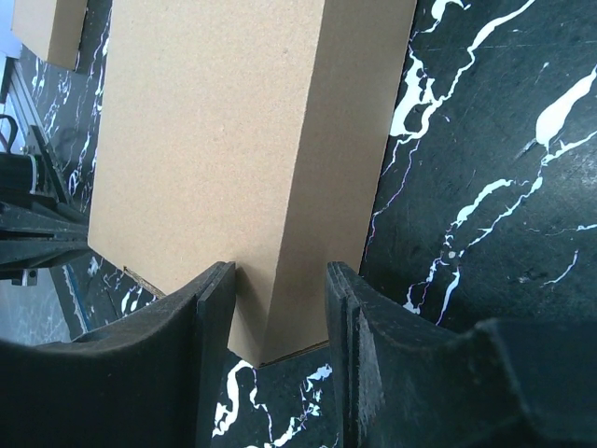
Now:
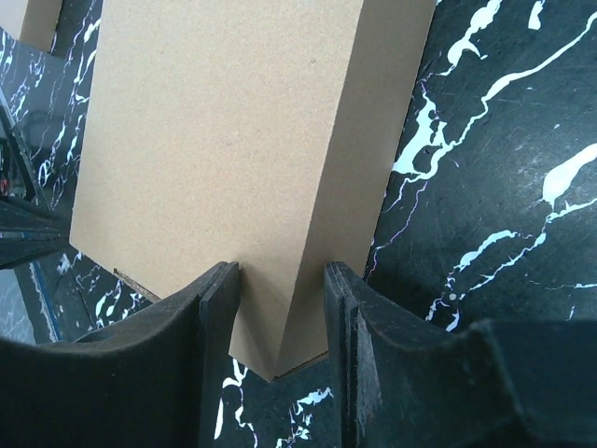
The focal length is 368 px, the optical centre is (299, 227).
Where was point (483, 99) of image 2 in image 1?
[469, 49]
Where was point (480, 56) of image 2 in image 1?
[464, 6]
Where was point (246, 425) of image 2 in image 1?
[260, 406]
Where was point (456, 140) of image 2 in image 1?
[445, 94]
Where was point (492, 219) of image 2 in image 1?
[486, 170]
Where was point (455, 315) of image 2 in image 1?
[456, 274]
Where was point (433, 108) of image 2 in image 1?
[420, 66]
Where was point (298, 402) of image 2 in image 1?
[308, 379]
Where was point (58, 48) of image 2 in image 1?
[81, 65]
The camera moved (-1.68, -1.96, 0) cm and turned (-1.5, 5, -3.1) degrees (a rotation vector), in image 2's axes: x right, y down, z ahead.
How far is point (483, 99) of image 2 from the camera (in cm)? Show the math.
In image 1: (469, 49)
Lens distortion: small
Without the rotation = (469, 49) rotated by (1.5, -5, 3.1) degrees = (443, 52)
Parallax in y = 52 − 99 = -47 px
Pixels from centre = 52 − 227 = -175 px
Depth = (focal length × move down − pixels from centre × move ahead) / parallax = (368 × (-1.96) − (-175) × 0) / (-47) = (-721.28 − 0) / (-47) = -721.28 / (-47) = 15.3 cm
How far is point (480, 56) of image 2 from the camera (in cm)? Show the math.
In image 1: (464, 6)
Lens distortion: small
Without the rotation = (464, 6) rotated by (1.5, -5, 3.1) degrees = (441, 9)
Parallax in y = 9 − 56 = -47 px
Pixels from centre = 9 − 227 = -218 px
Depth = (focal length × move down − pixels from centre × move ahead) / parallax = (368 × (-1.96) − (-218) × 0) / (-47) = (-721.28 − 0) / (-47) = -721.28 / (-47) = 15.3 cm
